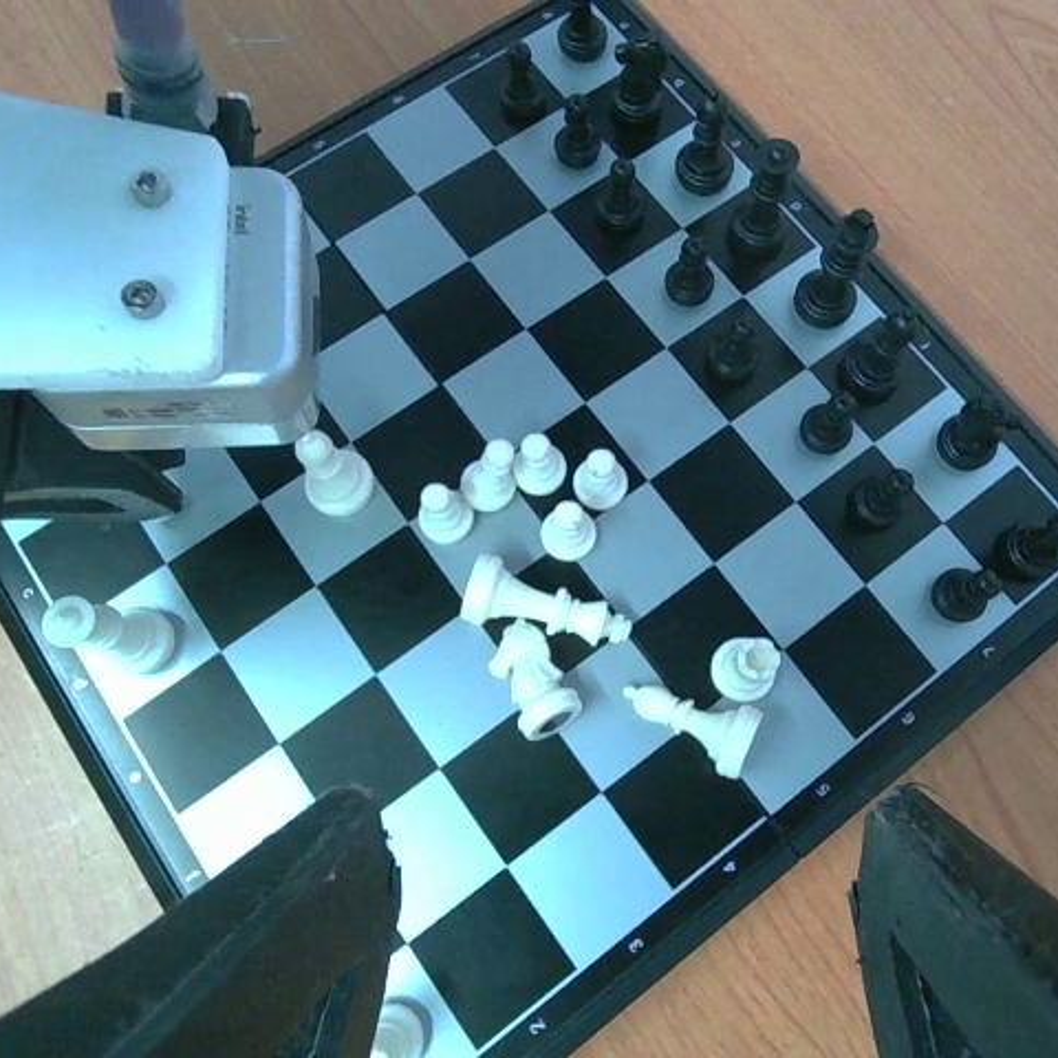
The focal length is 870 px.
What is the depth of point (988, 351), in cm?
29.2
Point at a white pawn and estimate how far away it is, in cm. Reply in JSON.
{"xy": [602, 483], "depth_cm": 24.6}
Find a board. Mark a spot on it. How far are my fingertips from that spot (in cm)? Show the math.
Where the fingertips would meet: pixel (625, 833), depth ≈ 9.5 cm
Board: pixel (574, 860), depth ≈ 22.9 cm
Forward = object depth − fingertip depth = 22.9 − 9.5 = 13.4 cm
Right of the fingertips ≈ -1.2 cm
Down from the fingertips ≈ 5.5 cm
Straight-line distance = √(forward² + right² + down²) = √(13.4² + (-1.2)² + 5.5²) = 14.5 cm
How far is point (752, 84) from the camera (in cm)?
32.1
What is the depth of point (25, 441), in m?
0.158
